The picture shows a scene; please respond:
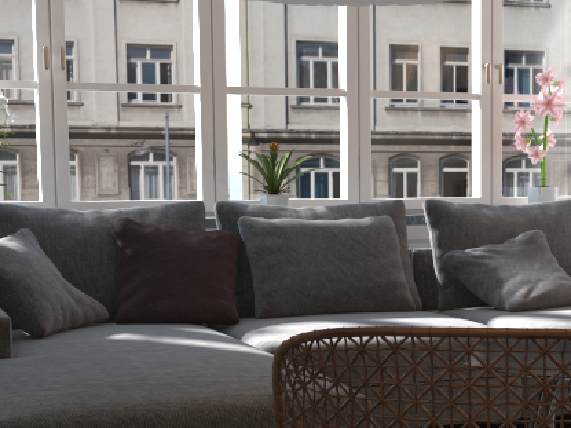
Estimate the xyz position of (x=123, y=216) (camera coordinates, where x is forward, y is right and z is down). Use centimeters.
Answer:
(479, -62, 2)

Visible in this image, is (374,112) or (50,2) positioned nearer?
(50,2)

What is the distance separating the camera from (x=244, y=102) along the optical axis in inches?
2221

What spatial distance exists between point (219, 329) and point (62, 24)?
1545 mm

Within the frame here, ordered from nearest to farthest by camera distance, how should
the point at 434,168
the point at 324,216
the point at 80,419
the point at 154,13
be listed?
1. the point at 80,419
2. the point at 324,216
3. the point at 434,168
4. the point at 154,13

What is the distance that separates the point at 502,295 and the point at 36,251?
180 centimetres

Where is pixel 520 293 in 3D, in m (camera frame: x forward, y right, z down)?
(4.78, 0.94, 0.32)

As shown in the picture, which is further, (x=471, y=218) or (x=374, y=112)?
(x=374, y=112)

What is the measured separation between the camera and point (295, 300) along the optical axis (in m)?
4.68

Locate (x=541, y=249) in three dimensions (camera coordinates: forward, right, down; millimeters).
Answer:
(5106, 1087, 150)

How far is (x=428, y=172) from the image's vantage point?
5475cm

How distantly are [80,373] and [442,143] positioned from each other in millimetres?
52075

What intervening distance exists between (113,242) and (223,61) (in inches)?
47.0

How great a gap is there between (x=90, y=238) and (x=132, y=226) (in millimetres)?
164

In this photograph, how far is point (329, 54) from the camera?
55.8 metres

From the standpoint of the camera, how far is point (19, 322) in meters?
4.15

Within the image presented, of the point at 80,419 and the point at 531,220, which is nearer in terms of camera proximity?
the point at 80,419

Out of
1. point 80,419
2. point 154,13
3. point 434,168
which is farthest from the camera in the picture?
point 154,13

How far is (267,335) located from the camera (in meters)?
4.24

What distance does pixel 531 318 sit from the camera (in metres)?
4.55

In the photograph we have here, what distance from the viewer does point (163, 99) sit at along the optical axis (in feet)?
194

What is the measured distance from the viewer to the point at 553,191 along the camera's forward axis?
5791mm

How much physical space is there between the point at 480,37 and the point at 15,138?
5560cm
